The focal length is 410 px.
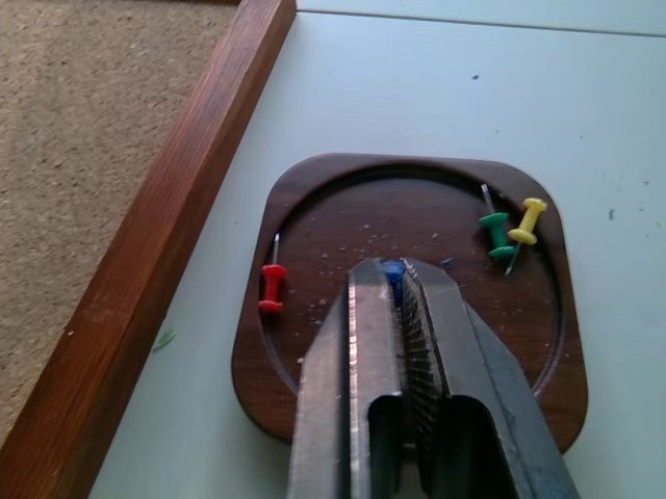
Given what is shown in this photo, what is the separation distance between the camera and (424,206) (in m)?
0.13

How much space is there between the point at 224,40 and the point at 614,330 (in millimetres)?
178

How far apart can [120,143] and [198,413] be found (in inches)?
4.05

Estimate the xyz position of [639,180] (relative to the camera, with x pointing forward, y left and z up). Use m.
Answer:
(0.140, -0.108, 0.024)

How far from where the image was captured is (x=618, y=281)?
0.411 feet

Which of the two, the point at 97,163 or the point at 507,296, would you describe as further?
the point at 97,163

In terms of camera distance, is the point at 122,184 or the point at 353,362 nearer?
the point at 353,362

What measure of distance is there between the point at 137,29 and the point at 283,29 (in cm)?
6.9

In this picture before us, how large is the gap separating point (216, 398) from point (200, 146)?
0.277 ft

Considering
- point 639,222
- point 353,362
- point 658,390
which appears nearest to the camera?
point 353,362

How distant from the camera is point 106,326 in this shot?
11.4cm

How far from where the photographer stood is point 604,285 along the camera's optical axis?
4.92 inches

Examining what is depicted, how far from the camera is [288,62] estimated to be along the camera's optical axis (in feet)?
0.55

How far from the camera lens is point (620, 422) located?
0.10 m

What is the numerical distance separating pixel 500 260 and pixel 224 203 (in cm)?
9.2

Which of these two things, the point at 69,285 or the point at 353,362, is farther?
the point at 69,285

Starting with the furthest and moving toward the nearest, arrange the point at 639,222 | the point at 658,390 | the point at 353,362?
the point at 639,222 → the point at 658,390 → the point at 353,362

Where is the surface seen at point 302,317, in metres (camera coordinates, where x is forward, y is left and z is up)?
(0.113, 0.007, -0.019)

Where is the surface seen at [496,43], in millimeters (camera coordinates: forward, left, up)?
(171, -71, 87)

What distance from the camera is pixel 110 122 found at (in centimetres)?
15.8

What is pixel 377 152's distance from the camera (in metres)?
0.15

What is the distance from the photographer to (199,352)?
11.7 centimetres
